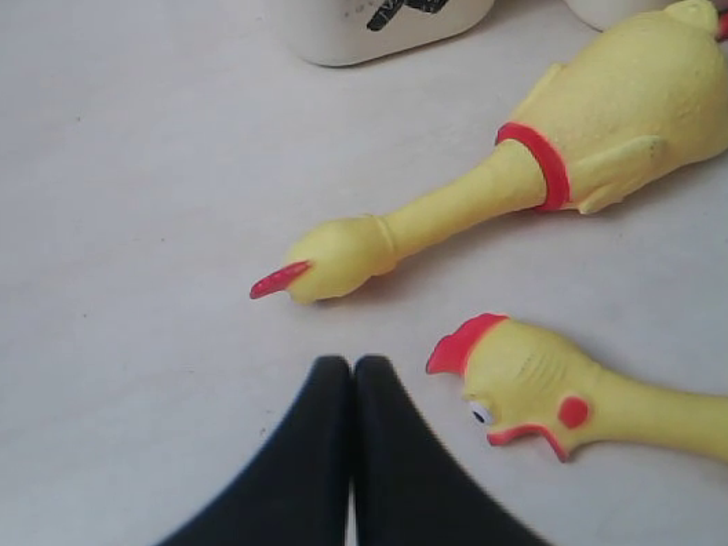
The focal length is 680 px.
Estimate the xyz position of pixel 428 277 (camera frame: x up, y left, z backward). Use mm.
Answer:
(-3, -35, -376)

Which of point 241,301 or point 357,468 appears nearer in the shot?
point 357,468

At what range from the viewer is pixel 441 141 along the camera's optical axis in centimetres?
41.9

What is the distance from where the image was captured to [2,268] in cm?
40.5

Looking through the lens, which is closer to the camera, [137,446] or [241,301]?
[137,446]

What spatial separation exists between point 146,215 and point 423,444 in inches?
14.14

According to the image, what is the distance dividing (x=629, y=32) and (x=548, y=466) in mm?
221

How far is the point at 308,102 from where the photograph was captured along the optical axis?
0.445m

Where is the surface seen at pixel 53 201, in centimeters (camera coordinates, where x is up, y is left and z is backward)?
(4.5, 19.7, -42.5)

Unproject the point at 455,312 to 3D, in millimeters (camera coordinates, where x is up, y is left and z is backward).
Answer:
(-21, -49, -365)

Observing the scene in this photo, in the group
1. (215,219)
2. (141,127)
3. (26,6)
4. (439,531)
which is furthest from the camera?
(26,6)

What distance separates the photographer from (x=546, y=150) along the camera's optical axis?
0.345m

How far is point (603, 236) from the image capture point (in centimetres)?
37.8

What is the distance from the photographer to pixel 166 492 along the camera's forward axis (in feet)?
1.102

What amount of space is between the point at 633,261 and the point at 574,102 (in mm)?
92

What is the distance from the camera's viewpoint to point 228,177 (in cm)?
42.2

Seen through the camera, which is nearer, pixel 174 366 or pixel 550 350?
pixel 550 350

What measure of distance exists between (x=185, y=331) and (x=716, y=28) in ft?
1.066

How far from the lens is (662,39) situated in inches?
13.48

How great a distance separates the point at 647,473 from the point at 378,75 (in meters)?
0.284

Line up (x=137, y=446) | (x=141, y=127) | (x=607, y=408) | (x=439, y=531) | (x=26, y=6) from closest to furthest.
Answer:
(x=439, y=531) < (x=607, y=408) < (x=137, y=446) < (x=141, y=127) < (x=26, y=6)

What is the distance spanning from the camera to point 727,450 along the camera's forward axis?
29.7cm

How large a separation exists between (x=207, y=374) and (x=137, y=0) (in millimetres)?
318
